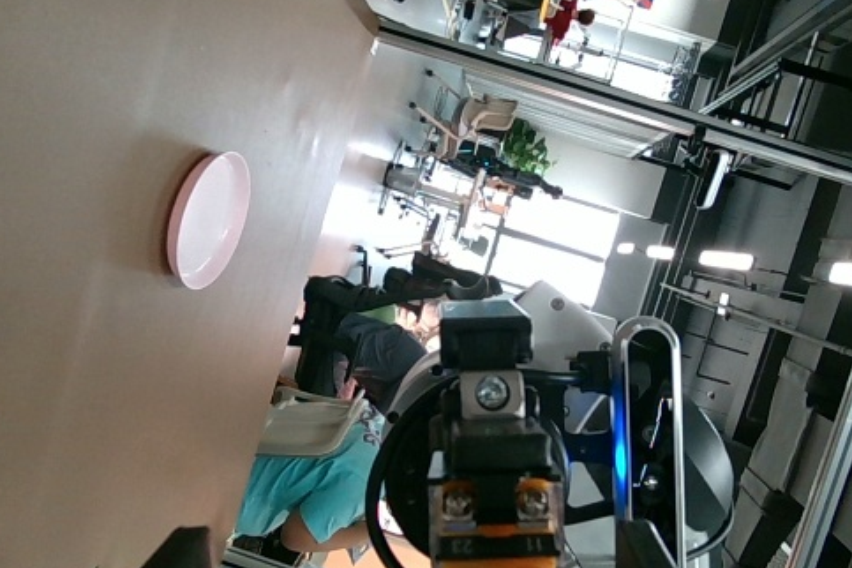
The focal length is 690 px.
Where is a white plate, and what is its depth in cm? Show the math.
Position in the image: (212, 203)
Edge pixels: (187, 287), (227, 152)
Span in pixels = sqrt((227 - 187)^2 + (287 - 152)^2) = 141 px
Real span ≈ 18.0 cm
Distance = focal length * real span / span in pixels = 690 * 18.0 / 141 = 88.1 cm
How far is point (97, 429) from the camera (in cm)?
77.9
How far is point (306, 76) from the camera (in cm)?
108.0
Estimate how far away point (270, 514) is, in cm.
187.2
